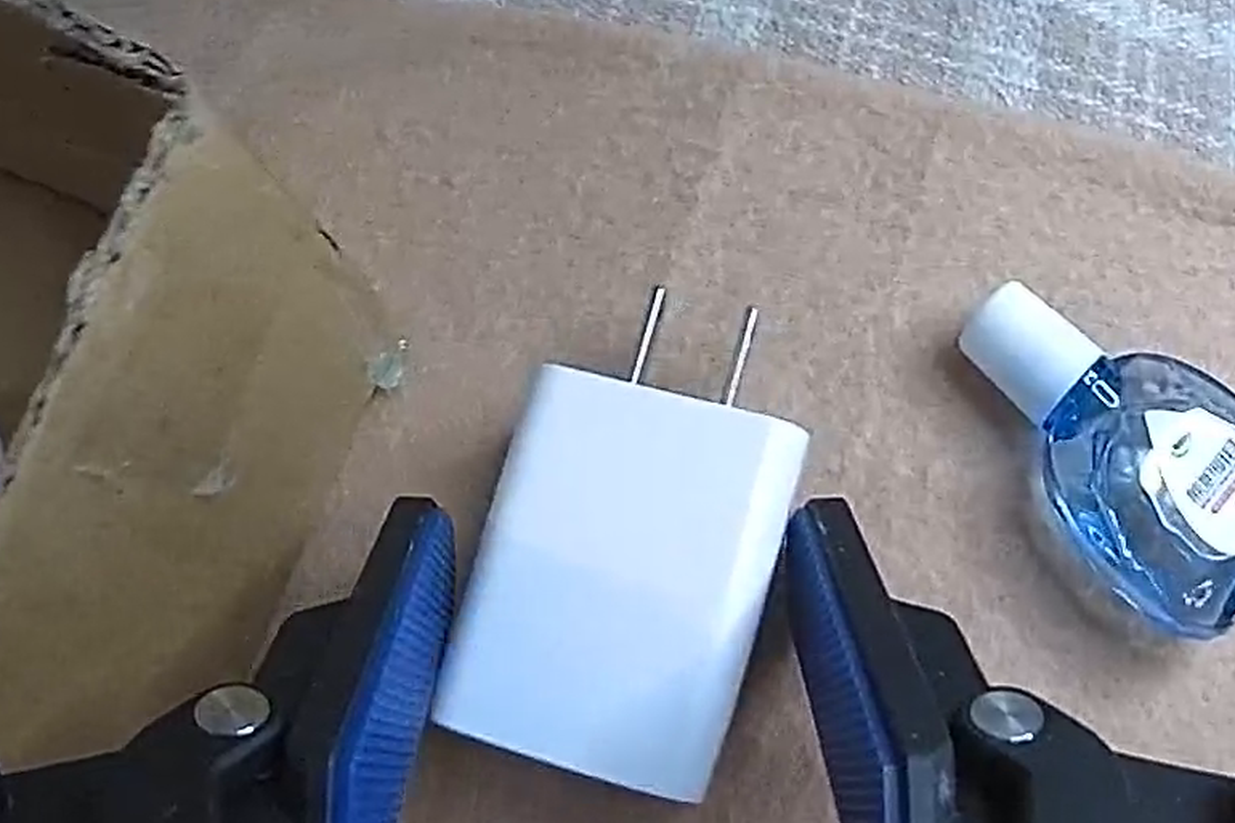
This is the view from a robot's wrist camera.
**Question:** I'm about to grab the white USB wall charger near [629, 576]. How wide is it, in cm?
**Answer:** 3.4 cm

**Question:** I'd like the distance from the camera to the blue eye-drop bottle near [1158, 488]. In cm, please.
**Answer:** 10.9 cm

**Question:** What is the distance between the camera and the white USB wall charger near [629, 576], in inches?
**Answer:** 4.3 in

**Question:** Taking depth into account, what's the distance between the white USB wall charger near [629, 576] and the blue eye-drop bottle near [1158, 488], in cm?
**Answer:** 6.7 cm

